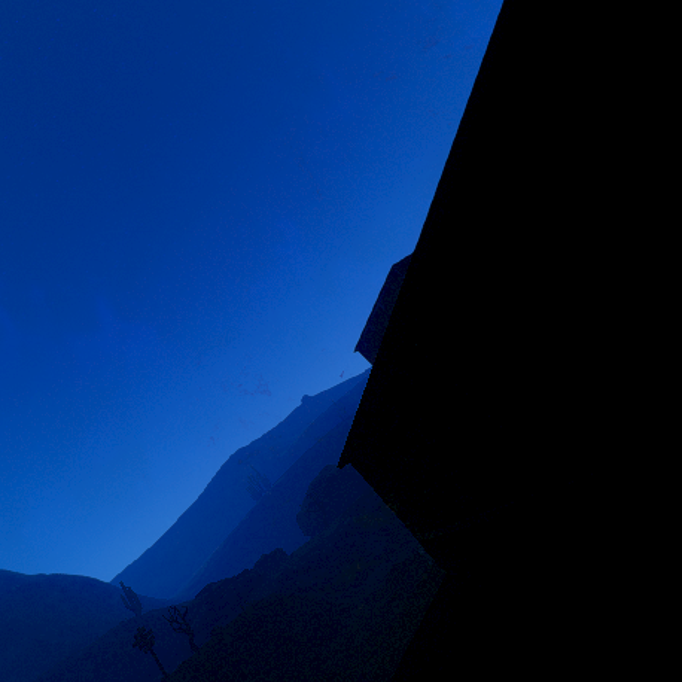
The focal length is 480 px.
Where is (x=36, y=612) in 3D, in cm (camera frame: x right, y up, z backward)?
(-3867, -3447, -5999)

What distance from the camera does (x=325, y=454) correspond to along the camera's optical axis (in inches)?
3146

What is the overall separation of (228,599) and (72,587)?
40836mm

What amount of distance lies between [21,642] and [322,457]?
4455 cm

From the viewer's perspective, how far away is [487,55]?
222 centimetres

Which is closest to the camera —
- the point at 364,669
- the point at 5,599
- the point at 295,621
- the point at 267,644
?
the point at 364,669

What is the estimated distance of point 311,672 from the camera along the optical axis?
24.7m

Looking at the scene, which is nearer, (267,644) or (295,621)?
(267,644)

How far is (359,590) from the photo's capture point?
37.6m

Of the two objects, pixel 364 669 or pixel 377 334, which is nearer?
pixel 364 669

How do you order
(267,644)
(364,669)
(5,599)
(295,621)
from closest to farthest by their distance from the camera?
(364,669) → (267,644) → (295,621) → (5,599)

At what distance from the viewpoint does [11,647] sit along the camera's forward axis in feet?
175

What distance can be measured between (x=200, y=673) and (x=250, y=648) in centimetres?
284

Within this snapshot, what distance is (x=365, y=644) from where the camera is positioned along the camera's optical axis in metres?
23.1

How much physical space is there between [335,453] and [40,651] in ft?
146

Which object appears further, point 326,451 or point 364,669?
point 326,451

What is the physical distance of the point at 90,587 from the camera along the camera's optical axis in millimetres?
70399

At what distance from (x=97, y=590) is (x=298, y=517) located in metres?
35.6

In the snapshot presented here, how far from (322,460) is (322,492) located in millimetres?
22884

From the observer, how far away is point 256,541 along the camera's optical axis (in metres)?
79.3

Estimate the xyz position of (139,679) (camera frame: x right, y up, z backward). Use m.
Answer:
(-18.33, -30.58, -43.72)

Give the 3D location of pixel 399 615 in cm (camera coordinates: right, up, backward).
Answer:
(254, -1226, -2223)

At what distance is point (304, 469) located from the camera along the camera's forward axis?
3162 inches
